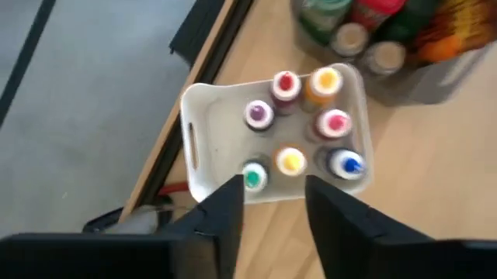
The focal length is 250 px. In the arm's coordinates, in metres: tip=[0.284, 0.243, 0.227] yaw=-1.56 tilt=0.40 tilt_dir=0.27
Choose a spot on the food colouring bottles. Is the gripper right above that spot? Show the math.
Food colouring bottles: pixel (291, 161)
Where the gripper would land: (277, 166)
Gap right in the image ≈ 0.013 m
Gap up in the image ≈ 0.006 m
Image right, in the arm's axes = (cos(yaw), sin(yaw)) = (cos(-1.56), sin(-1.56)) = (0.011, -1.000)
Image up, in the arm's axes = (-sin(yaw), cos(yaw)) = (1.000, 0.011)
Move = gap right * image right + gap up * image up = 0.013 * (0.011, -1.000) + 0.006 * (1.000, 0.011) = (0.006, -0.013) m
New position = tip + move = (0.284, 0.243) + (0.006, -0.013) = (0.290, 0.230) m
Distance to move = sqrt(0.006^2 + (-0.013)^2) = 0.014 m
Lined up (within 0.02 m)? 0.014 < 0.02, so yes
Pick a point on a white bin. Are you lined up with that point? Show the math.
White bin: pixel (217, 139)
Where the gripper would land: (277, 166)
Gap right in the image ≈ -0.083 m
Gap up in the image ≈ 0.032 m
Image right, in the arm's axes = (cos(yaw), sin(yaw)) = (cos(-1.56), sin(-1.56)) = (0.011, -1.000)
Image up, in the arm's axes = (-sin(yaw), cos(yaw)) = (1.000, 0.011)
Move = gap right * image right + gap up * image up = -0.083 * (0.011, -1.000) + 0.032 * (1.000, 0.011) = (0.031, 0.083) m
New position = tip + move = (0.284, 0.243) + (0.031, 0.083) = (0.315, 0.326) m
Distance to move = sqrt(0.031^2 + 0.083^2) = 0.089 m
Lined up (within 0.02 m)? 0.089 >= 0.02, so no
